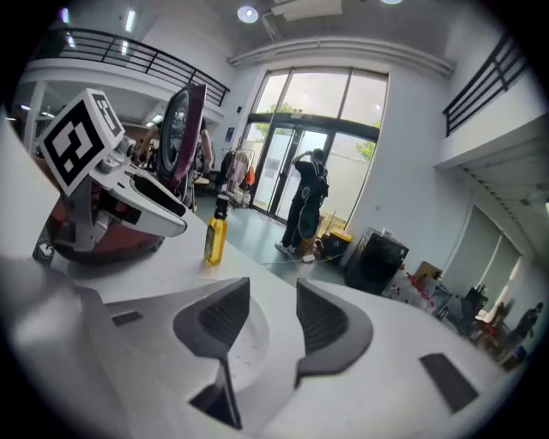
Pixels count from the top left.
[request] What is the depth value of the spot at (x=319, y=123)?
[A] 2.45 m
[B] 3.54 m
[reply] [A]
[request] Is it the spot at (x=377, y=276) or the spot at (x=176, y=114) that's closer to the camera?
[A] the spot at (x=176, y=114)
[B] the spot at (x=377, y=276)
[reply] [A]
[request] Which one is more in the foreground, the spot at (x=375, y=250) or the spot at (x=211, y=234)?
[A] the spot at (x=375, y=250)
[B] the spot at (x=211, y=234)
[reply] [B]
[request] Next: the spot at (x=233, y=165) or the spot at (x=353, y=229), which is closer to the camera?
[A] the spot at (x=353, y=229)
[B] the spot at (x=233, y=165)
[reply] [A]
